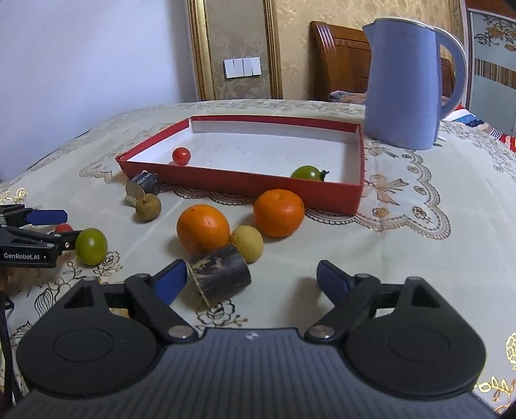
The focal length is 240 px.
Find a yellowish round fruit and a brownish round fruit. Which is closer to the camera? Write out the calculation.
Yellowish round fruit: at (247, 242), depth ≈ 17.9 cm
Brownish round fruit: at (148, 207), depth ≈ 23.3 cm
Compare the depths: 17.9 < 23.3
Closer: yellowish round fruit
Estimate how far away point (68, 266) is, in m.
0.19
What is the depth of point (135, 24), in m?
0.77
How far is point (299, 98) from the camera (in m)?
1.22
